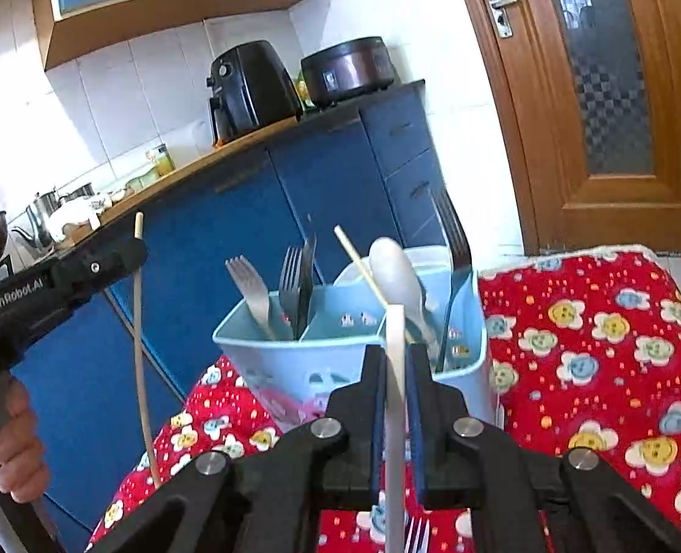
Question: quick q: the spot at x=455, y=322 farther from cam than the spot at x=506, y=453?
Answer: yes

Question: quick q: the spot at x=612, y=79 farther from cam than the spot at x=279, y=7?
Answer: no

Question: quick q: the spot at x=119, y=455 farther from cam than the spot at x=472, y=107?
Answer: no

